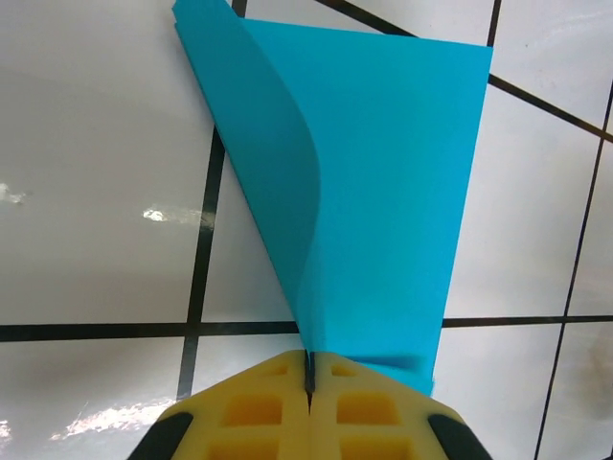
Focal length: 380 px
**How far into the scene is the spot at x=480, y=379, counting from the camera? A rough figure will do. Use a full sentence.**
The picture puts the spot at x=480, y=379 at a depth of 17 cm.

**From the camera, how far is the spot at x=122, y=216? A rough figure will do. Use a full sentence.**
Measured from the camera, the spot at x=122, y=216 is 9 cm away.

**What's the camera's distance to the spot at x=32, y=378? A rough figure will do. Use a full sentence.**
The spot at x=32, y=378 appears at a camera distance of 9 cm.

